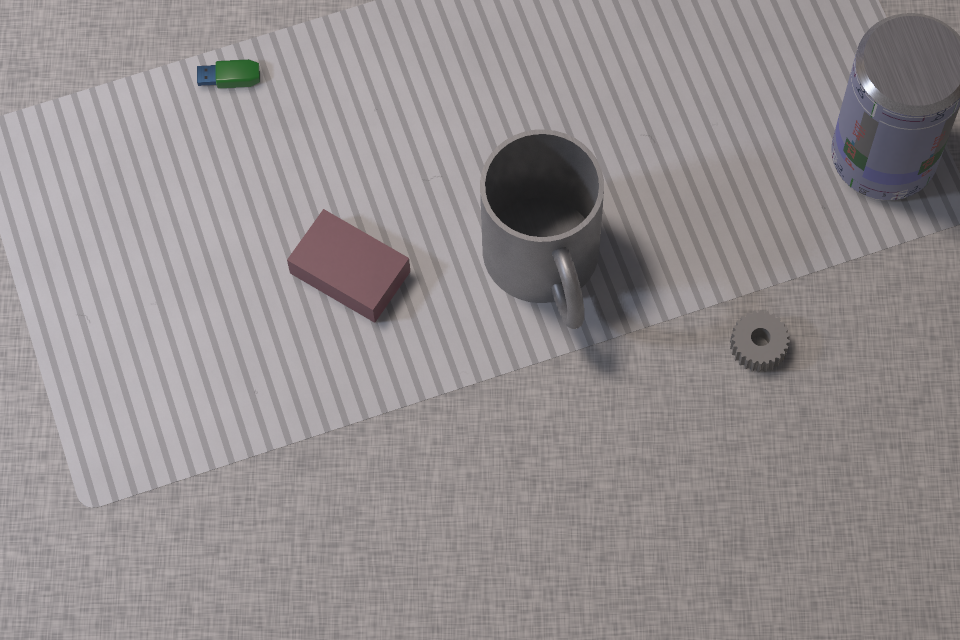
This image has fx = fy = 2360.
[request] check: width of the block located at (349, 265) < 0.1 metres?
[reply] yes
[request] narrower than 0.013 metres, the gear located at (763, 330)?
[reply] no
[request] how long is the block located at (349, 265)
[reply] roughly 0.07 metres
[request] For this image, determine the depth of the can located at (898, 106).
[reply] roughly 1.33 metres
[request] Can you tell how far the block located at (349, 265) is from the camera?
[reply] roughly 1.41 metres
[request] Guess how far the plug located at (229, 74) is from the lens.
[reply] roughly 1.47 metres
